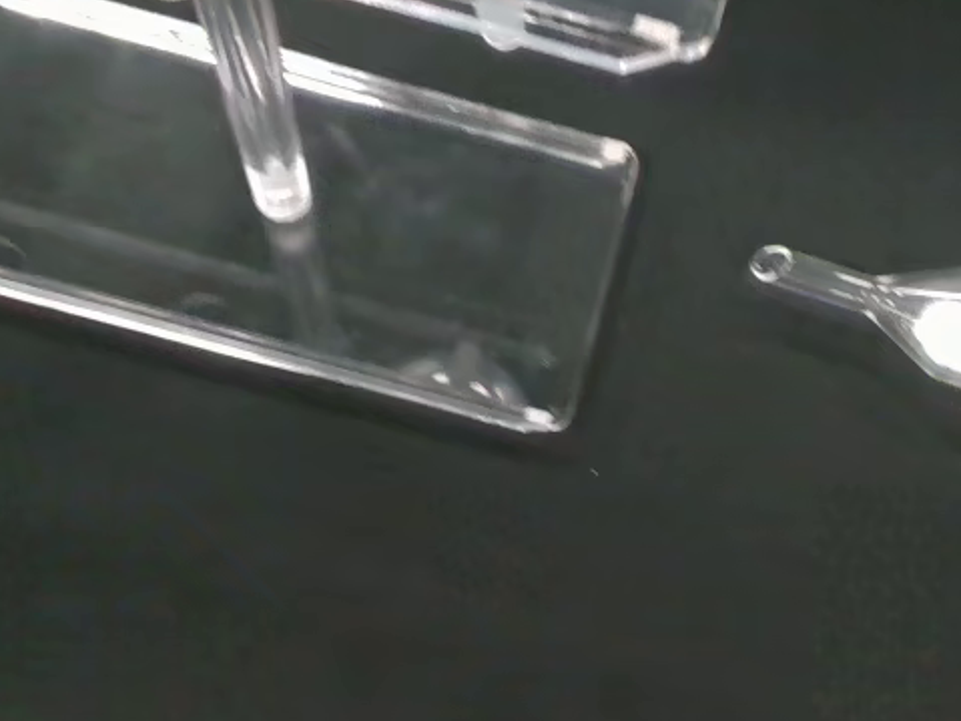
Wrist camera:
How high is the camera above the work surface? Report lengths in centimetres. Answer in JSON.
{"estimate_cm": 33.8}

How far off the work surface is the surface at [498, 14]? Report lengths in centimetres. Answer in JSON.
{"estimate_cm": 17.8}

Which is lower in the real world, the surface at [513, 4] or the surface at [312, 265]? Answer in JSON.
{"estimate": "surface at [312, 265]"}

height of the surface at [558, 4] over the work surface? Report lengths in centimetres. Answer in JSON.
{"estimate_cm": 18.2}

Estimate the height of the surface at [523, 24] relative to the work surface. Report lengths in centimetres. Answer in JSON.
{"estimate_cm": 17.8}

